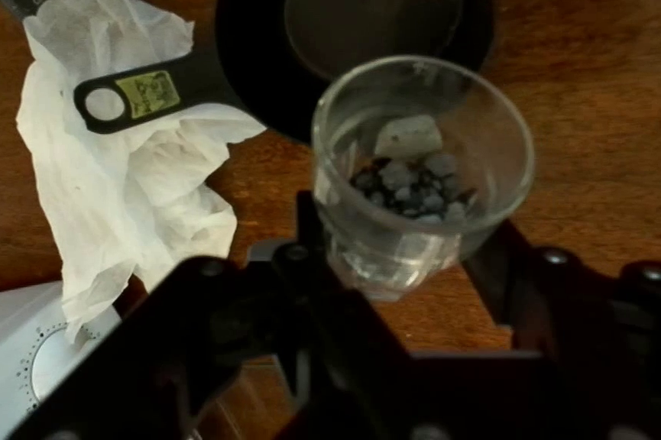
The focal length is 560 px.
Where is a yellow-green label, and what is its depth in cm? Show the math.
Position in the image: (149, 87)
Endpoints: (142, 74), (155, 111)
Apparent size = √((155 − 142)² + (111 − 74)²) = 39 px
True size ≈ 1.4 cm
Depth = focal length × true size / apparent size = 560 × 1.4 / 39 = 20.1 cm
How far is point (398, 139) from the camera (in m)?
0.15
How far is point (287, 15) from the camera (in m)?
0.21
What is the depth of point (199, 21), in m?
0.23
